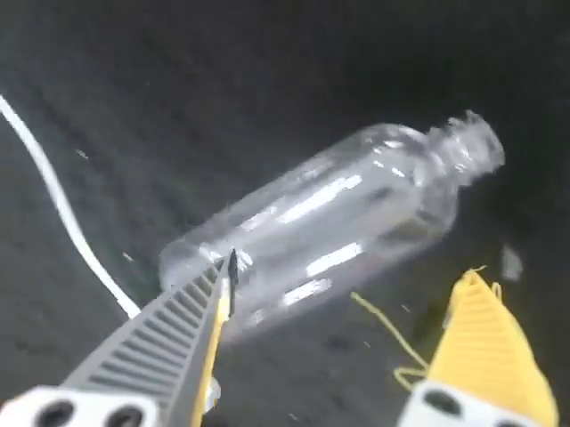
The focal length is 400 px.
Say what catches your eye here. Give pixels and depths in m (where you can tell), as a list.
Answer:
- clear bottle (338,231)
- thin white tube (62,213): 0.168 m

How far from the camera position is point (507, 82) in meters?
0.13

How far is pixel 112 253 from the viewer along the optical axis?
171 mm

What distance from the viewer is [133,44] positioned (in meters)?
0.14

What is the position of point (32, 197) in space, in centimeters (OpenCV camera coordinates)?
(-10.0, -0.4, 16.7)

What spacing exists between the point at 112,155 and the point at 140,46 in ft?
0.14

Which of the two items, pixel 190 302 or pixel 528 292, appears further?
pixel 528 292

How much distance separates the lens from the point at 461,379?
83mm

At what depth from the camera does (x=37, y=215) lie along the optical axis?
17.0cm

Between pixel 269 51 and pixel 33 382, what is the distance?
0.677 feet

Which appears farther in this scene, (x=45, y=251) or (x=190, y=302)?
(x=45, y=251)

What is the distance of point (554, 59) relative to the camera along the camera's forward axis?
0.427 ft

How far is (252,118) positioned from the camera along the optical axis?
0.476ft

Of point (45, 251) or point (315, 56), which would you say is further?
point (45, 251)

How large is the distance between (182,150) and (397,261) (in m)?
0.09

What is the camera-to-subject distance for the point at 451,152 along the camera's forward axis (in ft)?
0.46

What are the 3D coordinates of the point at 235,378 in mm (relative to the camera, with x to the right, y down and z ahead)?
(-18, 79, 188)
